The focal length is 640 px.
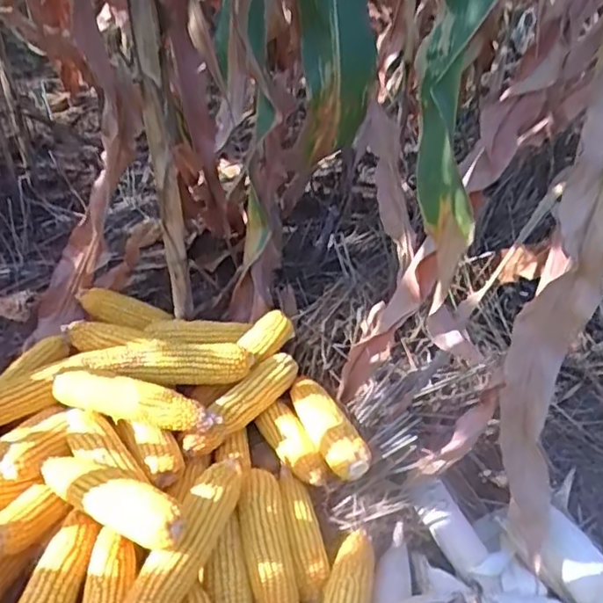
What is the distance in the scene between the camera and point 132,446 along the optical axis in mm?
871

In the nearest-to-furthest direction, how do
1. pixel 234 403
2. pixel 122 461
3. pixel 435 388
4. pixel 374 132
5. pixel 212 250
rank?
pixel 122 461, pixel 234 403, pixel 435 388, pixel 212 250, pixel 374 132

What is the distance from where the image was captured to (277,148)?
3.513 feet

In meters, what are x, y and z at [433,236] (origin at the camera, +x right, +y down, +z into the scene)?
(0.159, -0.078, 0.771)

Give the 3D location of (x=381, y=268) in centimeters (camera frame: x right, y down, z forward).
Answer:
(14.9, -6.1, 119.4)

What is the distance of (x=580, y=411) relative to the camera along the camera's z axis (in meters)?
1.079

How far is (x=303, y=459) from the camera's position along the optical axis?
2.934 ft

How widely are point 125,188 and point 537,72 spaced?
3.387 ft

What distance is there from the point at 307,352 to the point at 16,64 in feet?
5.783

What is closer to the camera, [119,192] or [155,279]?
[155,279]

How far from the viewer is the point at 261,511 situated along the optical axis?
835 millimetres

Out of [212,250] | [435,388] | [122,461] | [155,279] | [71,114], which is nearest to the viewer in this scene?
[122,461]

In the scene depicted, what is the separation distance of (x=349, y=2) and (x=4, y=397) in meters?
0.763

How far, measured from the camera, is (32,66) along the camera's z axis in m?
2.078

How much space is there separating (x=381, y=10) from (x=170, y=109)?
5.425ft

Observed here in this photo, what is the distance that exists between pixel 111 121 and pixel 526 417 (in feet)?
2.260

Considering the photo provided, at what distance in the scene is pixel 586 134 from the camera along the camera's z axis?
650 millimetres

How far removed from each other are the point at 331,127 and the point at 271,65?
5.83 inches

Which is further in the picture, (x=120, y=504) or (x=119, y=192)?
(x=119, y=192)

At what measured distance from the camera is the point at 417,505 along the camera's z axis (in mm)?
878

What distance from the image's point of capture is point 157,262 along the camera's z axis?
1.325 metres

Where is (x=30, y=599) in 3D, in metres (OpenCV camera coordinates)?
(-0.296, 0.326, 0.701)
